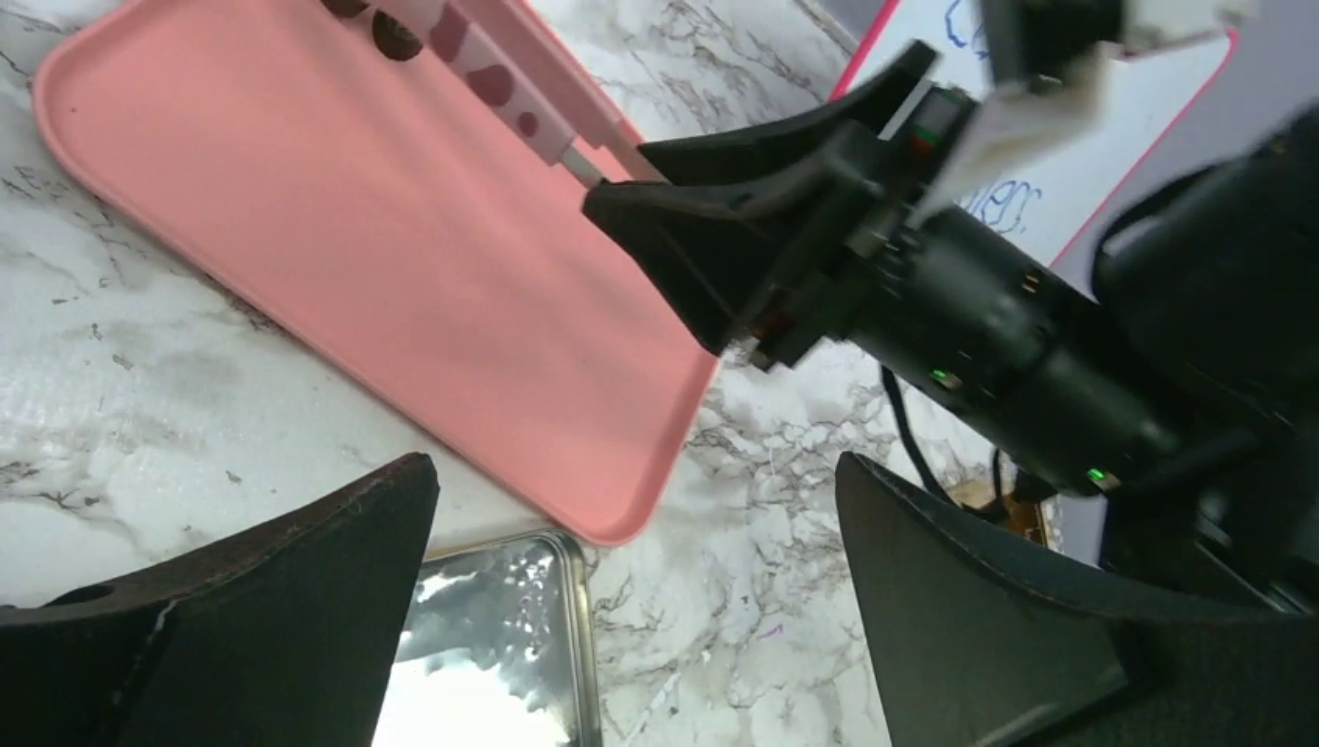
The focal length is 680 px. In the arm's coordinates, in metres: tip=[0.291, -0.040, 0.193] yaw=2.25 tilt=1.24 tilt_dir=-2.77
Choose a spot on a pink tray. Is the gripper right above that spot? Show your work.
Pink tray: pixel (313, 162)
Spot straight below the gripper: (358, 507)
Error right in the image ≈ -0.036 m
Error up in the image ≈ 0.142 m
Image right, in the arm's axes = (cos(yaw), sin(yaw)) = (cos(2.25), sin(2.25)) = (-0.628, 0.778)
Image up, in the arm's axes = (-sin(yaw), cos(yaw)) = (-0.778, -0.628)
Move = error right × image right + error up × image up = -0.036 × (-0.628, 0.778) + 0.142 × (-0.778, -0.628) = (-0.088, -0.117) m
New position = tip + move = (0.291, -0.040) + (-0.088, -0.117) = (0.203, -0.157) m
Length of the move = √((-0.088)² + (-0.117)²) = 0.146 m
Lined up (within 0.02 m)? 0.146 ≥ 0.02, so no
